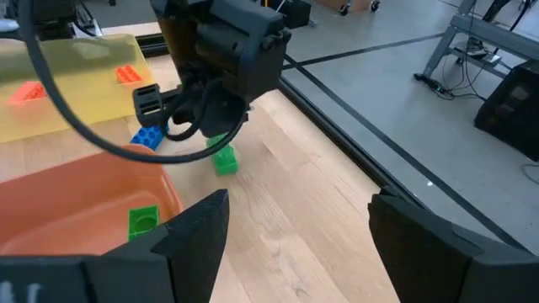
### Turned upside down by a half turn, would the image show the blue block @ [148, 137] in its right half?
Yes.

### Going from the bottom of the image toward the top, which do you get to later: the small green block @ [145, 215] or the blue block @ [148, 137]?
The blue block.

### If the image were cropped to keep only x >= width / 2, would the small green block @ [145, 215] be cut out?
Yes.

